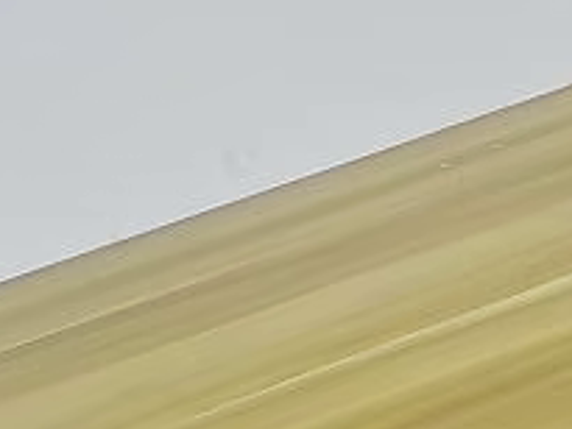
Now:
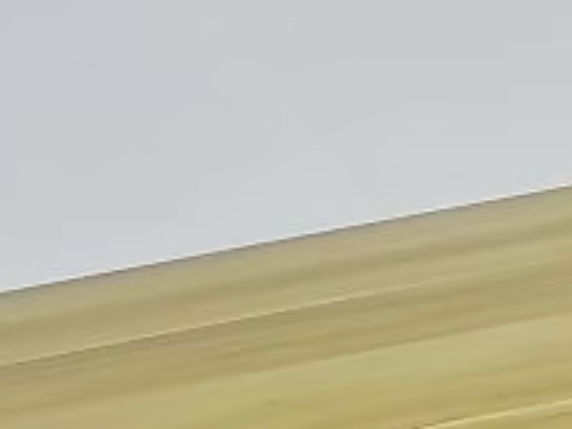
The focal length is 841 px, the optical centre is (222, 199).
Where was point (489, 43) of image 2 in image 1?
[319, 4]
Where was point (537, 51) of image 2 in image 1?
[366, 6]
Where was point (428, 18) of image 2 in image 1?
out of view
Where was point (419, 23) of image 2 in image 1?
out of view
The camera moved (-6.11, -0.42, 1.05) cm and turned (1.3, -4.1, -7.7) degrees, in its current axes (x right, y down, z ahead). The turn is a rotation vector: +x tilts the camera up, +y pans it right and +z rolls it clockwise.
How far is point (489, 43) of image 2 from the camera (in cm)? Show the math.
Same point in image 1: (319, 4)
Lens distortion: small
Without the rotation = (319, 4) rotated by (-1.3, 4.1, 7.7) degrees = (404, 41)
Shift in x = 404 - 489 = -85 px
Pixels from centre = 404 - 222 = 182 px
Depth = (focal length * move right - pixels from centre * move ahead) / shift = (841 * (-6.11) - 182 * 1.05) / (-85) = (-5138.51 - 191.1) / (-85) = -5329.61 / (-85) = 62.7 cm
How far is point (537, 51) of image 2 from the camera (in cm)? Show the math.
Same point in image 1: (366, 6)
Lens distortion: small
Without the rotation = (366, 6) rotated by (-1.3, 4.1, 7.7) degrees = (452, 48)
Shift in x = 452 - 537 = -85 px
Pixels from centre = 452 - 222 = 230 px
Depth = (focal length * move right - pixels from centre * move ahead) / shift = (841 * (-6.11) - 230 * 1.05) / (-85) = (-5138.51 - 241.5) / (-85) = -5380.01 / (-85) = 63.3 cm
